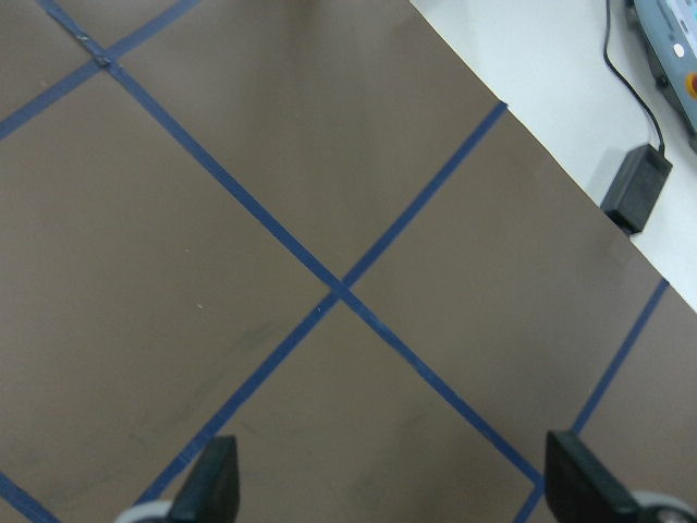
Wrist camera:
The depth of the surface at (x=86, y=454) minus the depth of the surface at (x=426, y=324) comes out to -84 mm.
